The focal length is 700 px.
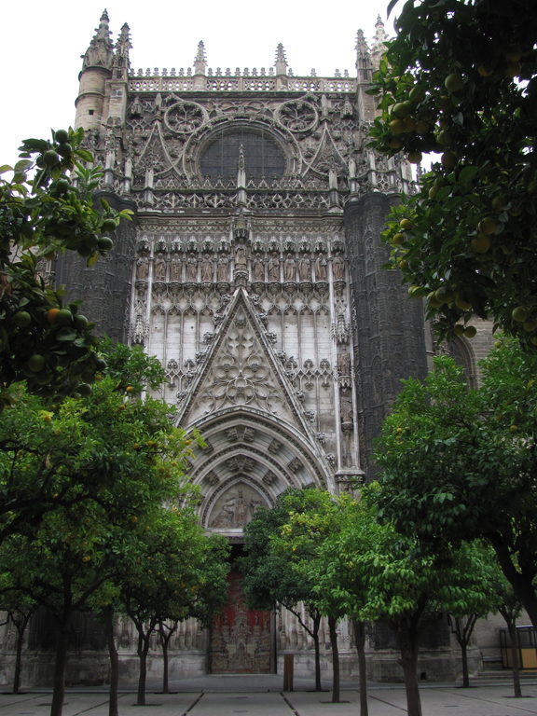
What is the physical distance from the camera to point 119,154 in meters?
29.6

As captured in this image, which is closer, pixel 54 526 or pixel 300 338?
pixel 54 526

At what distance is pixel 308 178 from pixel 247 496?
14.2 m

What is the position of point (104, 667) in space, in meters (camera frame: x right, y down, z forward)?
(-5.17, 9.79, 22.12)

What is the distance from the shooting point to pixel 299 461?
992 inches

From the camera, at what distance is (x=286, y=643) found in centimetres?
2391

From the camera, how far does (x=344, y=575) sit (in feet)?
42.0

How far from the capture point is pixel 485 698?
1728cm

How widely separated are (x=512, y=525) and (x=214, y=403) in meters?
17.3

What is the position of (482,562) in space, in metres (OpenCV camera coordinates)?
(3.78, 3.62, 12.38)

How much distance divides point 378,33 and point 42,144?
33.2 meters

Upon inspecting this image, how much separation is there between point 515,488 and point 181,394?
18.1 m

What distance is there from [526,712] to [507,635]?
1223 centimetres

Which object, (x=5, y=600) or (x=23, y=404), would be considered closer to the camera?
(x=23, y=404)

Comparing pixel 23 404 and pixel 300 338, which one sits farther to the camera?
pixel 300 338

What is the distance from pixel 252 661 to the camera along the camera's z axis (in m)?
25.4

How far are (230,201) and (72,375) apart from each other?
26392mm

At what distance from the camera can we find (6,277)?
3.49 meters

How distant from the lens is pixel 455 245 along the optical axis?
398 cm

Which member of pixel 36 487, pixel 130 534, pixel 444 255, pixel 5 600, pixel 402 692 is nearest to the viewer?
pixel 444 255

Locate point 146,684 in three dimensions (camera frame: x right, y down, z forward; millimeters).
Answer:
(-4173, 11207, 24016)

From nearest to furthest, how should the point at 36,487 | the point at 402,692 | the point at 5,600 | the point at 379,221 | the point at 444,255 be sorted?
the point at 444,255
the point at 36,487
the point at 5,600
the point at 402,692
the point at 379,221

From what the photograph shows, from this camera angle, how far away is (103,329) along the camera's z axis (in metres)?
25.1
